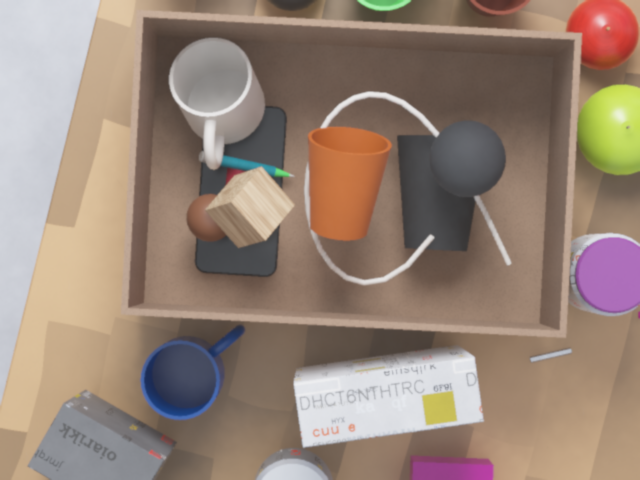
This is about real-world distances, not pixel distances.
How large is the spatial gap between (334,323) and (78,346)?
293 mm

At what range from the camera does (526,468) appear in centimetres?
197.6

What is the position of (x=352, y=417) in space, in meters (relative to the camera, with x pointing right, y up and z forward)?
(0.027, -0.147, 1.760)

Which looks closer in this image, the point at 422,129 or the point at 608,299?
the point at 608,299

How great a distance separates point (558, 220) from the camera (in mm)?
1860

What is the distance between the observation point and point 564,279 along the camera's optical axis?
5.927 feet

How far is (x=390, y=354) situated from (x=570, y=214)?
259 millimetres

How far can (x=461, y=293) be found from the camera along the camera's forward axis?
6.475 feet

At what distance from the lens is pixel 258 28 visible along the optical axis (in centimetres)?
185.4

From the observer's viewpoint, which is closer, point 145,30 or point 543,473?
point 145,30

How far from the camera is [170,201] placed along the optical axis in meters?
1.974

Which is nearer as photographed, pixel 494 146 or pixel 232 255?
pixel 494 146

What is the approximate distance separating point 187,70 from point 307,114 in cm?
12.5

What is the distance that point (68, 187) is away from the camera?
1.977 meters

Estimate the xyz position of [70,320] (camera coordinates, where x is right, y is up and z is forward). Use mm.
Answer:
(-233, -75, 1976)

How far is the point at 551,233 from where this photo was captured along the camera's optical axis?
1911 millimetres

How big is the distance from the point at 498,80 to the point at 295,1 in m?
0.206
